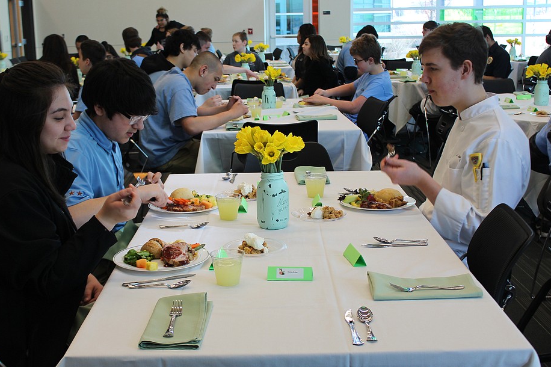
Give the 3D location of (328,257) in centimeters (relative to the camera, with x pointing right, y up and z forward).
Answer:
(15, -21, 175)

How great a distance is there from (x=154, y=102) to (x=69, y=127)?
0.59m

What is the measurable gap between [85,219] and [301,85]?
16.9 ft

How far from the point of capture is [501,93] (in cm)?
575

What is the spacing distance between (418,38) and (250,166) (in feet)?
39.1

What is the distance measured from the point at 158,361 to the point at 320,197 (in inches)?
50.9

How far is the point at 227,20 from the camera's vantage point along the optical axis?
46.6 feet

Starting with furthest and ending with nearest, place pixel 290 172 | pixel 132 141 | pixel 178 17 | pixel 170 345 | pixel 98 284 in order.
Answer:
pixel 178 17 → pixel 132 141 → pixel 290 172 → pixel 98 284 → pixel 170 345

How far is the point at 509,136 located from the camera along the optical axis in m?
2.20

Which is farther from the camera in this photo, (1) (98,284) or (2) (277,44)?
(2) (277,44)

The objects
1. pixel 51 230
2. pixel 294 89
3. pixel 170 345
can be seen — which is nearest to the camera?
pixel 170 345

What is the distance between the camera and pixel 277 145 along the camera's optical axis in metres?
1.90

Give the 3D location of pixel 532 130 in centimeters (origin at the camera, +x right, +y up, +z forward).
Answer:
(168, 34, 406)

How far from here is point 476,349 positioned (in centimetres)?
123

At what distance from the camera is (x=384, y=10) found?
14.1m

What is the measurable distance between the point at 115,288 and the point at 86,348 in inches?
12.2

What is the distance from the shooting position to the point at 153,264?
1.66m

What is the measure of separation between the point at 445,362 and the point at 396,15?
1375 centimetres

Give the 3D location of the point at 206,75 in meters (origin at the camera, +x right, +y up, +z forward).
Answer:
(-0.49, 0.76, 4.24)

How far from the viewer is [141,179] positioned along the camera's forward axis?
2371mm

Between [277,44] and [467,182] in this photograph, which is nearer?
[467,182]

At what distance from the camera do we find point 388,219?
211cm

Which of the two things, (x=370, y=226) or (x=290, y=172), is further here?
(x=290, y=172)
